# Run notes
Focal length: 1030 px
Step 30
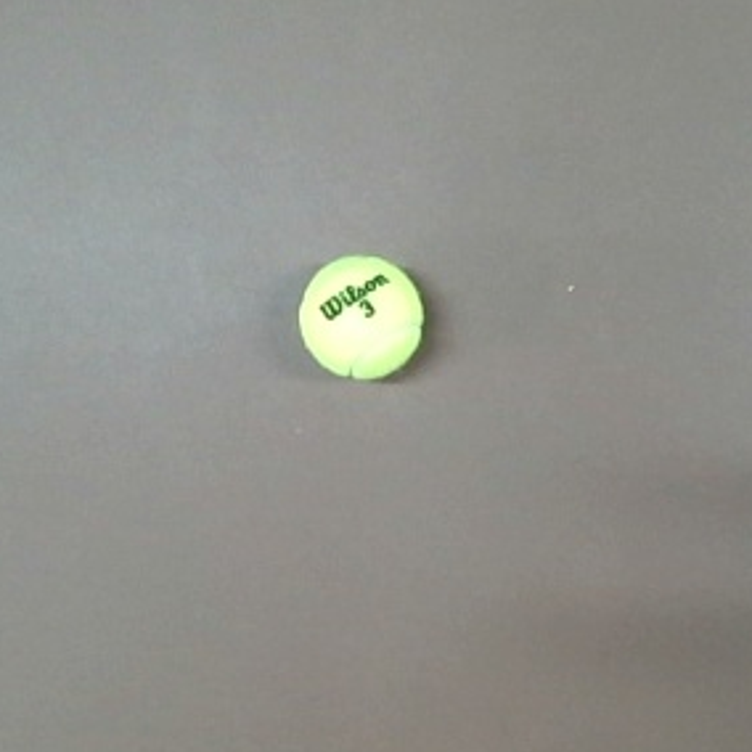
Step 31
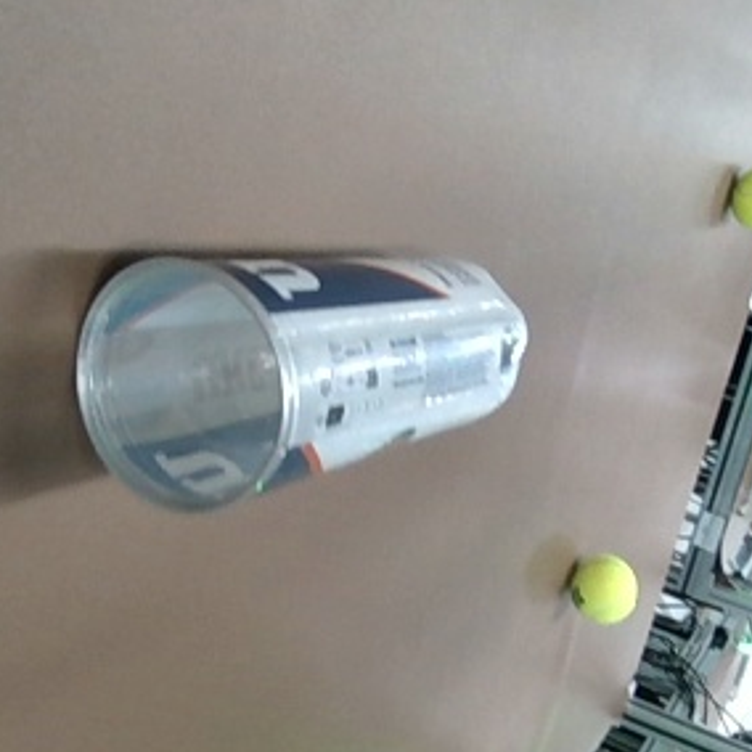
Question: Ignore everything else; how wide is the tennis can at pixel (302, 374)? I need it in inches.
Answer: 3.0 in

